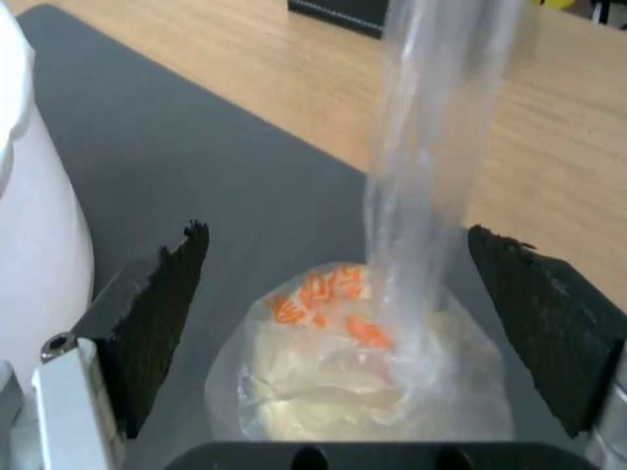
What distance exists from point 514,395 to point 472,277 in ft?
0.166

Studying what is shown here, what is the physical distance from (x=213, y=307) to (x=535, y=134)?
0.252 meters

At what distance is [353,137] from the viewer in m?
0.240

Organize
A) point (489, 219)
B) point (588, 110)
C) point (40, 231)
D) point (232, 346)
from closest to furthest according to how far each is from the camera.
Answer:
point (40, 231)
point (232, 346)
point (489, 219)
point (588, 110)

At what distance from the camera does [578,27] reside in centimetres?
31.0

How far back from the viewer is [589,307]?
3.10 inches

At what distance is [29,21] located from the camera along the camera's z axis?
302 mm

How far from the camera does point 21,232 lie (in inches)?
4.88

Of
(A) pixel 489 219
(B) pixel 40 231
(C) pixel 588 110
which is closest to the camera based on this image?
(B) pixel 40 231

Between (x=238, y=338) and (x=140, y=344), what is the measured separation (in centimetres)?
9.5

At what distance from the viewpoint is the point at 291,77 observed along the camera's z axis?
270 mm

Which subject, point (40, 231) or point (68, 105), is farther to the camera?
point (68, 105)

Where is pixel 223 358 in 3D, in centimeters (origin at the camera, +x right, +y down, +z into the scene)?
(-4.9, 4.7, 16.7)

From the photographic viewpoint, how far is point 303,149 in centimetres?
23.3

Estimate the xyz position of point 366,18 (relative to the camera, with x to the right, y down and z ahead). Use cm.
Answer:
(4.4, -14.9, 28.8)

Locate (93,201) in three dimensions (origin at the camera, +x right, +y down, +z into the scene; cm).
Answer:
(-15.0, -1.9, 21.2)

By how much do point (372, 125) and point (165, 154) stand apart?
0.155m

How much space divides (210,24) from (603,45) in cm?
36.8

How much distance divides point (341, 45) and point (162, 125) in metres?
0.163

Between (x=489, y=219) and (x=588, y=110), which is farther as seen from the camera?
(x=588, y=110)

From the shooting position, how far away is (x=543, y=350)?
0.090 m

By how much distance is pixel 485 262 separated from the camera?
11.7cm

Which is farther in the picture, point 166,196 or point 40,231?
point 166,196
